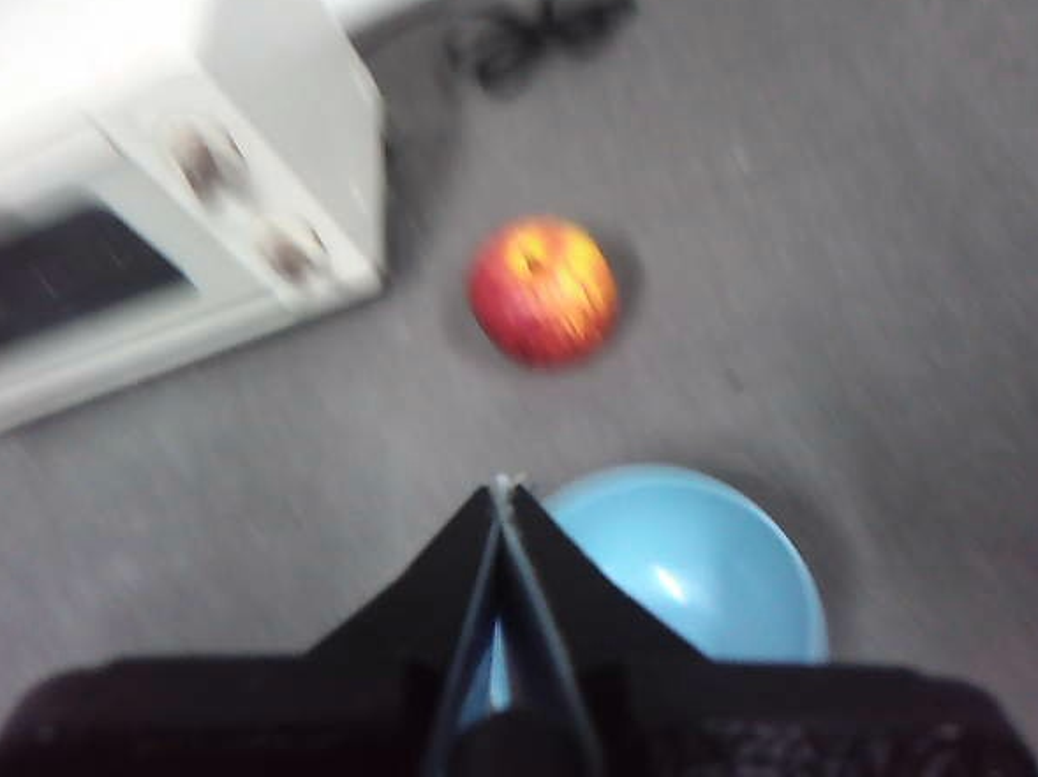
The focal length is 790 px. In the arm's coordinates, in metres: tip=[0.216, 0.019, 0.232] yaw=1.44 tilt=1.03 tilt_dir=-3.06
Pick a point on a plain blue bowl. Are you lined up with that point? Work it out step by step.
Plain blue bowl: at (693, 562)
Spot straight below the gripper: (692, 747)
Error right in the picture ≈ 0.012 m
Error up in the picture ≈ 0.066 m
Picture right, in the arm's axes = (cos(yaw), sin(yaw)) = (cos(1.44), sin(1.44)) = (0.130, 0.991)
Picture up, in the arm's axes = (-sin(yaw), cos(yaw)) = (-0.991, 0.130)
Move = error right × picture right + error up × picture up = 0.012 × (0.130, 0.991) + 0.066 × (-0.991, 0.130) = (-0.064, 0.020) m
Goal = tip + move = (0.216, 0.019) + (-0.064, 0.020) = (0.152, 0.039) m
Distance to move = √((-0.064)² + 0.020²) = 0.067 m
Lined up (within 0.02 m)? 0.067 ≥ 0.02, so no
